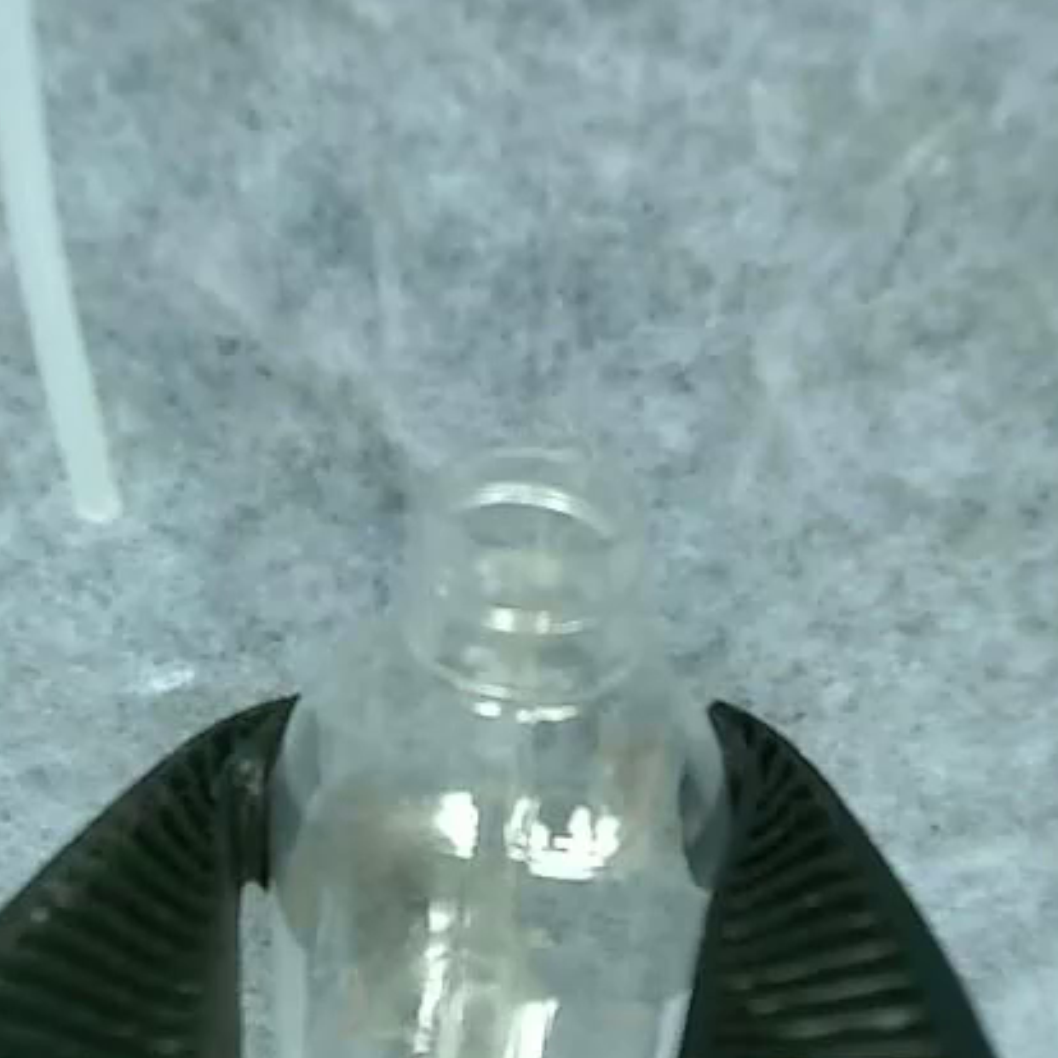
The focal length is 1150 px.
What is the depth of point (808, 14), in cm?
9.0
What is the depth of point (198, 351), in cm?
10.6
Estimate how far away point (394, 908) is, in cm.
11.7
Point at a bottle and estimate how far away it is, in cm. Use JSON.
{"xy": [499, 813], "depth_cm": 11.6}
